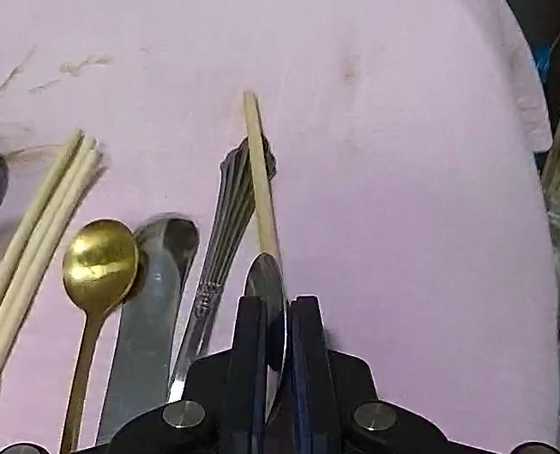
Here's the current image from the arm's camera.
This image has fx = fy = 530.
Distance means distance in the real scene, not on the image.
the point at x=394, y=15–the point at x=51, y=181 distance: 0.183 m.
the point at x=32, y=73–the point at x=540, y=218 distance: 0.246 m.
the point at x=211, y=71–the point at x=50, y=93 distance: 0.081 m.
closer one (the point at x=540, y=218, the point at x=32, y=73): The point at x=540, y=218.
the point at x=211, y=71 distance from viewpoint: 0.231 m.
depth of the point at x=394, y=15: 0.249 m.
